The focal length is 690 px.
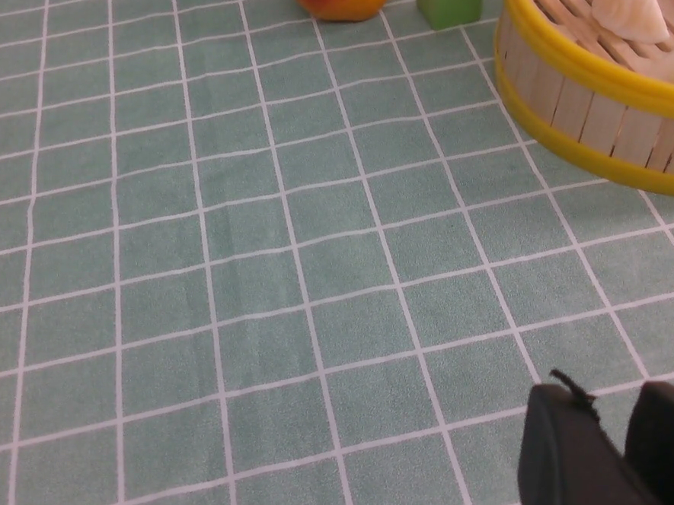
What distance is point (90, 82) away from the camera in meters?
0.478

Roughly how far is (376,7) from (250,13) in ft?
0.312

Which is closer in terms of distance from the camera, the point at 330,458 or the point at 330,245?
the point at 330,458

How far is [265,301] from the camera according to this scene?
355 mm

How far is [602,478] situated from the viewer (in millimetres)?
88

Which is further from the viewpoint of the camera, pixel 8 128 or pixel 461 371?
pixel 8 128

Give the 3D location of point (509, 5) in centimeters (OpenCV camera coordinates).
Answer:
(9.5, -13.6, 38.4)

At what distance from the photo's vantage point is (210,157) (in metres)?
0.422

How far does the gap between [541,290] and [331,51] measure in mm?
231

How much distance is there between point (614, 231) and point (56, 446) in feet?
0.972

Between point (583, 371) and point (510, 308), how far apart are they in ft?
0.148

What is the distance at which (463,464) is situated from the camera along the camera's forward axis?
0.966 ft

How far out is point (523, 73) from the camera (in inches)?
15.15

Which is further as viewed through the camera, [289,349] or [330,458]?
[289,349]

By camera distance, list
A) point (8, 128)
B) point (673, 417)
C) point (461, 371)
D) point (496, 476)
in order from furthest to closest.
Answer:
point (8, 128), point (461, 371), point (496, 476), point (673, 417)

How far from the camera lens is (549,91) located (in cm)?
37.3

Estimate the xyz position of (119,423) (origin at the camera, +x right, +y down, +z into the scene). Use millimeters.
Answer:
(-102, 80, 322)

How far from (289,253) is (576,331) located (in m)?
0.152

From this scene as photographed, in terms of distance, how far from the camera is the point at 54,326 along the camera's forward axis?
35.8 centimetres

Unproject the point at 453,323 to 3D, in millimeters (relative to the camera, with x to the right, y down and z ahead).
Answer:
(57, 35, 337)

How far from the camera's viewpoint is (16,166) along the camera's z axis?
0.434m

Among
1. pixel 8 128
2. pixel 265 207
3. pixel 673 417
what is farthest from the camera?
pixel 8 128

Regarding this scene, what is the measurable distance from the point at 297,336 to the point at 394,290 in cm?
5.5
